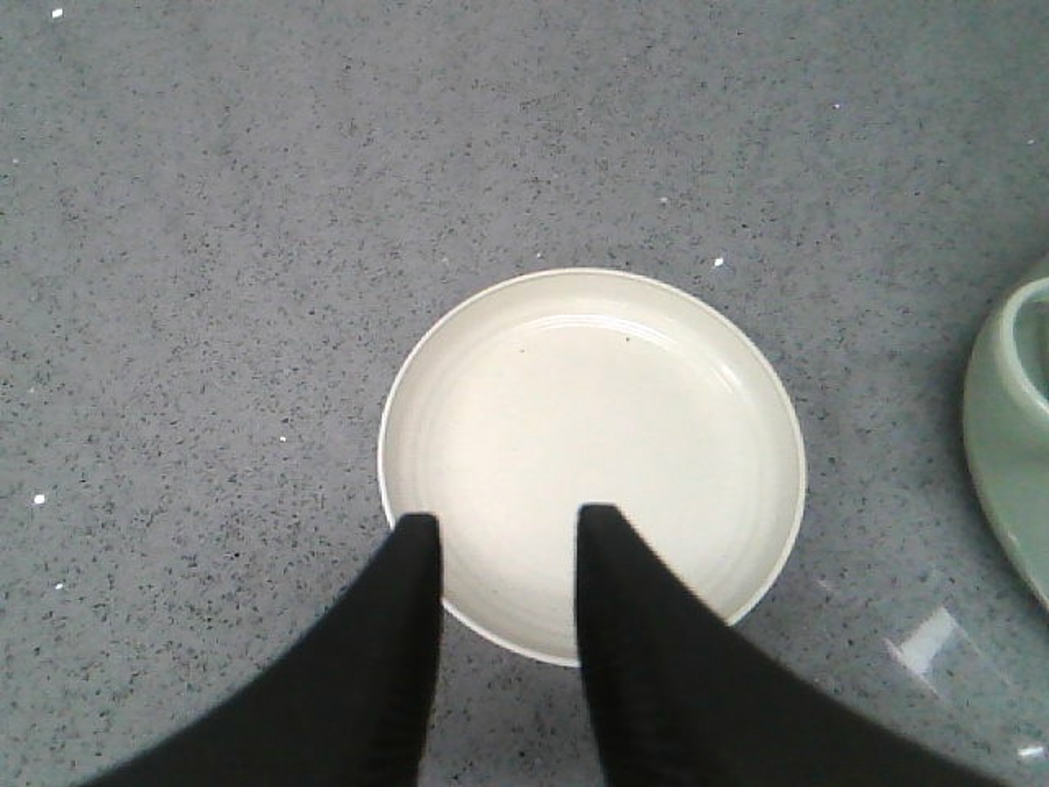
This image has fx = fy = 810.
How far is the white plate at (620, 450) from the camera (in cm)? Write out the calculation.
Actual span ≈ 19.2 cm
Endpoints: (387, 513), (791, 405)
Apparent span = √((791 − 387)² + (513 − 405)²) = 418 px
Depth = focal length × actual span ÷ apparent span = 810 × 19.2 ÷ 418 = 37.2 cm
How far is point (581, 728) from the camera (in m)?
0.34
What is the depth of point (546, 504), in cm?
37.9
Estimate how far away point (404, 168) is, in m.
0.49
